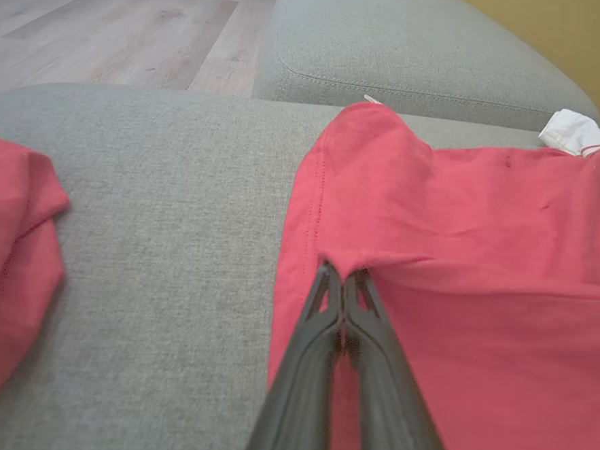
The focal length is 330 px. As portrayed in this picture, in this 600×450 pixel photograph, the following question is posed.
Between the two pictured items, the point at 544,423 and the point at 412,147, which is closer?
the point at 544,423

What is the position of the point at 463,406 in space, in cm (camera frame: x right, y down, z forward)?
(5.7, 6.4, 10.8)

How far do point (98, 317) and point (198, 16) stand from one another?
1889 millimetres

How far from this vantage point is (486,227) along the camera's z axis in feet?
0.54

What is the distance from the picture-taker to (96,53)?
1241 mm

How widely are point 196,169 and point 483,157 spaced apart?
18.1cm

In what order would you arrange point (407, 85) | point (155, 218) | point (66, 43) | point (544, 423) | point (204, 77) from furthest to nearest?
point (66, 43) → point (204, 77) → point (407, 85) → point (155, 218) → point (544, 423)

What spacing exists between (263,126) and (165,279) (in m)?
0.14

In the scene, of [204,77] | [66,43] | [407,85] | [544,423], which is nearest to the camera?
[544,423]

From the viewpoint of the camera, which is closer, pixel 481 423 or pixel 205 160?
pixel 481 423

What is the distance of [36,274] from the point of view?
0.426ft

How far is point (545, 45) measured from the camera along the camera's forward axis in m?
0.67

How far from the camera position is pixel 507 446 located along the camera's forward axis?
0.10 metres

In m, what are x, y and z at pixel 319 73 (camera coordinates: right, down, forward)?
(0.026, -0.198, 0.442)

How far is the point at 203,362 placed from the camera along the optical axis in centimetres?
11.8

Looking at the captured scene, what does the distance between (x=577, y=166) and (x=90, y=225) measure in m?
0.28

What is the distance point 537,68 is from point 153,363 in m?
0.67

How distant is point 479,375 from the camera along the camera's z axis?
0.11 meters

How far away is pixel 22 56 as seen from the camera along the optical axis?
1174 mm

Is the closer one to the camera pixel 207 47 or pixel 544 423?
pixel 544 423

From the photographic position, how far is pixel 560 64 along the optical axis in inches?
24.63

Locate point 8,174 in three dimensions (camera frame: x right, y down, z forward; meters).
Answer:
(-0.122, -0.021, 0.151)

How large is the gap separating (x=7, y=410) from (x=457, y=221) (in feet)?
0.64
